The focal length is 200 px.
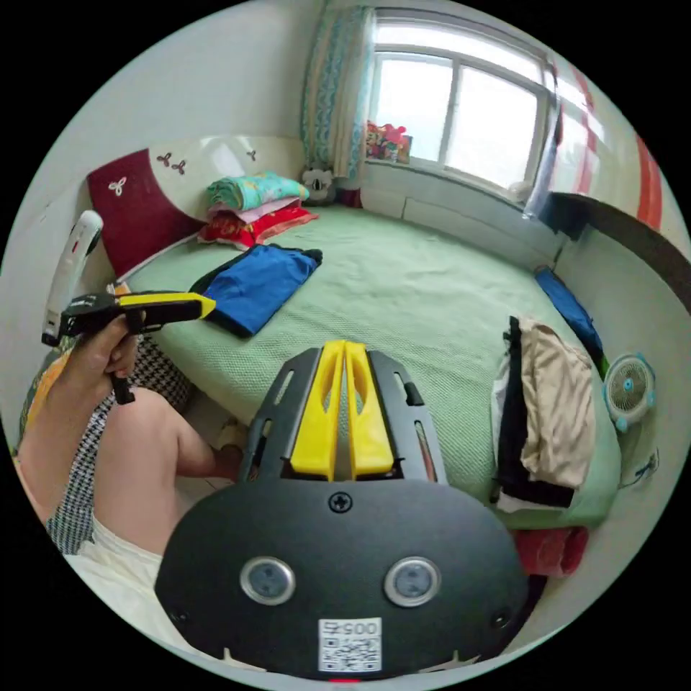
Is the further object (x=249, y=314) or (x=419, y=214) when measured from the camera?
(x=419, y=214)

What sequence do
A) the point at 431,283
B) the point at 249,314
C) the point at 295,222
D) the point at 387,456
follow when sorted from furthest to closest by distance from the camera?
the point at 295,222
the point at 431,283
the point at 249,314
the point at 387,456

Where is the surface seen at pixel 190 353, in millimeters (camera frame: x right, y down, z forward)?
(-428, 4, 441)

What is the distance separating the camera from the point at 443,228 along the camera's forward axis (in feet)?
4.52

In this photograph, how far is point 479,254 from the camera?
3.765ft

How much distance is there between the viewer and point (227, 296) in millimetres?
492

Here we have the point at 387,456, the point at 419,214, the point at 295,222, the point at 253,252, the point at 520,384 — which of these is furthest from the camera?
the point at 419,214

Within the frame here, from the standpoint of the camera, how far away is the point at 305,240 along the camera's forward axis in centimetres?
91.3

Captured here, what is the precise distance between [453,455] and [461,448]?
0.02m

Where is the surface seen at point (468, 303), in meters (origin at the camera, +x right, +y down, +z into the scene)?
(0.432, -0.179, 0.650)

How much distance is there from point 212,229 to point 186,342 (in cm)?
80.9

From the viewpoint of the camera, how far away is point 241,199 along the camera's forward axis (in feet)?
2.40

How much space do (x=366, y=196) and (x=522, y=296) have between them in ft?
4.81

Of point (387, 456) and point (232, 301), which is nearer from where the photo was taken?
point (387, 456)

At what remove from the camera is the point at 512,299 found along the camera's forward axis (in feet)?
2.49

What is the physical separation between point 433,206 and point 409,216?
217 millimetres

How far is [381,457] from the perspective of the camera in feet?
0.21

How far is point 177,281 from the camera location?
0.60 m

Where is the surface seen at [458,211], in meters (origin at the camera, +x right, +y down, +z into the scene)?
(0.864, -1.119, 1.244)

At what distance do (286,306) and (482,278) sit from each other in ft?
3.08

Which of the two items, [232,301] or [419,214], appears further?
[419,214]

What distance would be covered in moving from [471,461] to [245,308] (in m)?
0.62

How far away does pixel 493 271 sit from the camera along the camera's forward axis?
963 mm
